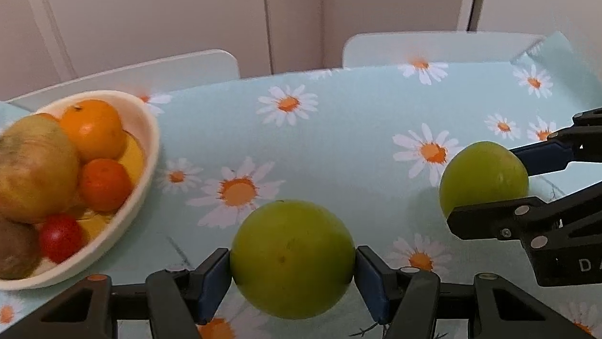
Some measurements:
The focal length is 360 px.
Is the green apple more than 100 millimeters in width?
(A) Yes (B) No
(B)
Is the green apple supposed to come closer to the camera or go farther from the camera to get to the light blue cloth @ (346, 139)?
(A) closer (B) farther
(B)
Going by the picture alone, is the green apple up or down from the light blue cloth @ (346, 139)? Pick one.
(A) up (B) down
(B)
